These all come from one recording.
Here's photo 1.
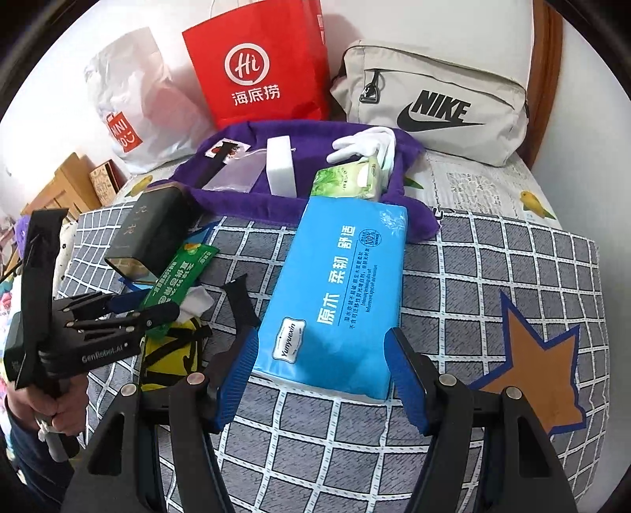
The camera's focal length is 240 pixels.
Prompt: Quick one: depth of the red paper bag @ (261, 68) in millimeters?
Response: ~293 millimeters

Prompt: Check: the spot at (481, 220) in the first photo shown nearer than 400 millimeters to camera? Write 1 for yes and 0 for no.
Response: 1

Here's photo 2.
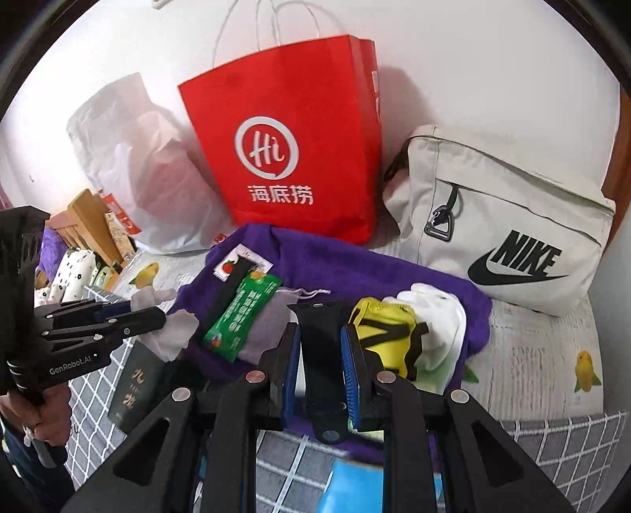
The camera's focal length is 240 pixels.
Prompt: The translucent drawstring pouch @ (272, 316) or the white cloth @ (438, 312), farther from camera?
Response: the translucent drawstring pouch

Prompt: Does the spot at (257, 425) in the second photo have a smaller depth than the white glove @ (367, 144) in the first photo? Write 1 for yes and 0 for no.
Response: 1

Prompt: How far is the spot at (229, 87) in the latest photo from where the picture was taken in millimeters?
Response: ~198 millimeters

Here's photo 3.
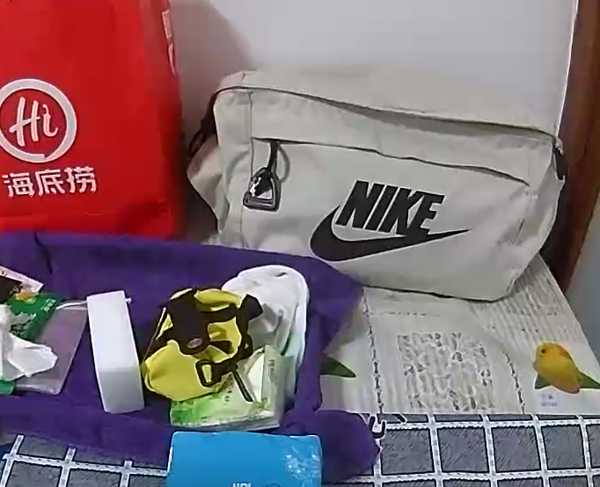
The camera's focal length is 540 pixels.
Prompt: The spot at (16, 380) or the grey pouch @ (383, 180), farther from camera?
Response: the grey pouch @ (383, 180)

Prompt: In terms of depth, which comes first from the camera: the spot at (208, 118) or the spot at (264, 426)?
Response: the spot at (264, 426)

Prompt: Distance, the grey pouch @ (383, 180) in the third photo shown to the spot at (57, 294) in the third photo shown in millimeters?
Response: ~308 millimeters

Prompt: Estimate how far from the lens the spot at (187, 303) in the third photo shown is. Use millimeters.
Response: ~398 millimeters

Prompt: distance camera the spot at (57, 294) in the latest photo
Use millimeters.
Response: ~455 millimeters

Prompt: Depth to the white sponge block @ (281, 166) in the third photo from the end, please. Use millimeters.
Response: ~249 millimeters

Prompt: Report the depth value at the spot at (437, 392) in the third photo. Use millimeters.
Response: ~412 millimeters

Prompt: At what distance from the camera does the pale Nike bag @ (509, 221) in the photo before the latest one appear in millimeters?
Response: ~195 millimeters

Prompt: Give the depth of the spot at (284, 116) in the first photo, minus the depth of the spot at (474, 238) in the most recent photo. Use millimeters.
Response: -112 millimeters

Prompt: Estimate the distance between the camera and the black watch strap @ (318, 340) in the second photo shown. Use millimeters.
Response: ~123 millimeters

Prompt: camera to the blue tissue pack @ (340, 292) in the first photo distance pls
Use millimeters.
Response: ~153 millimeters

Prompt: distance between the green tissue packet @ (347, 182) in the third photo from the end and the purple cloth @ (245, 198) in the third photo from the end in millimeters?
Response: ~113 millimeters

